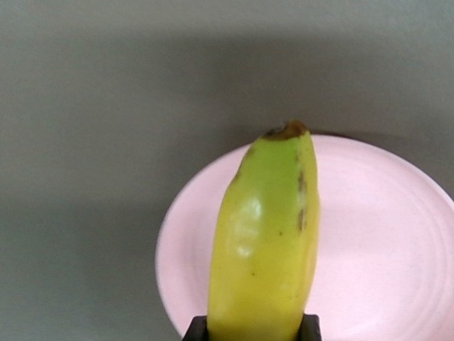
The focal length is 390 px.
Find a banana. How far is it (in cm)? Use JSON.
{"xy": [265, 242], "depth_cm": 13.0}
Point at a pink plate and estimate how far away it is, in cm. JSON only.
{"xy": [393, 297], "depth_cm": 25.6}
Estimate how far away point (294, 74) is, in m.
0.213
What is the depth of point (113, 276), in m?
0.286
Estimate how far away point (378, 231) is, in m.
0.239
